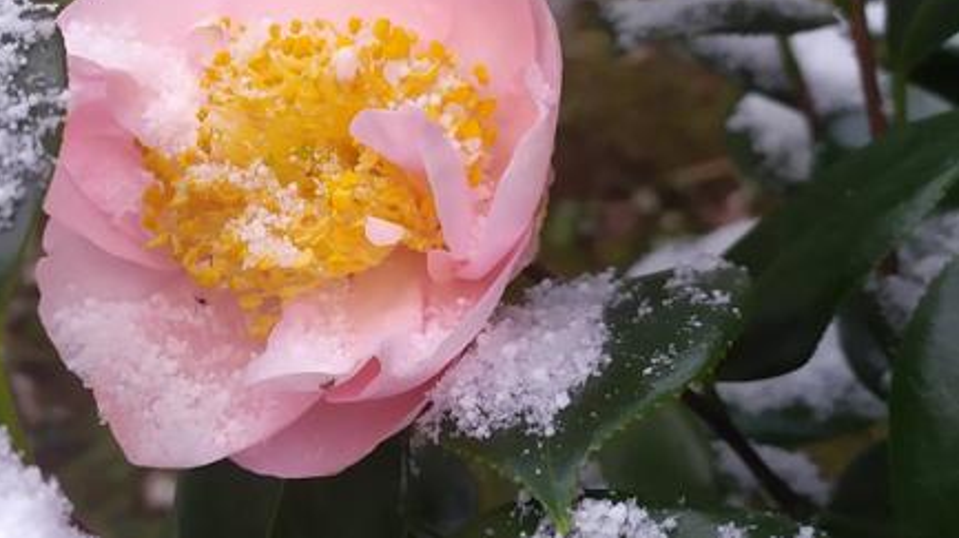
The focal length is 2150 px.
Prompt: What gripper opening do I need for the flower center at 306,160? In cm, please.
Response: 3.6 centimeters

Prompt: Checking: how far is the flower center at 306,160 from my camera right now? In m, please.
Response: 0.282 meters

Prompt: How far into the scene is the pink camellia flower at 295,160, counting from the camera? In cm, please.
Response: 28.2 centimeters

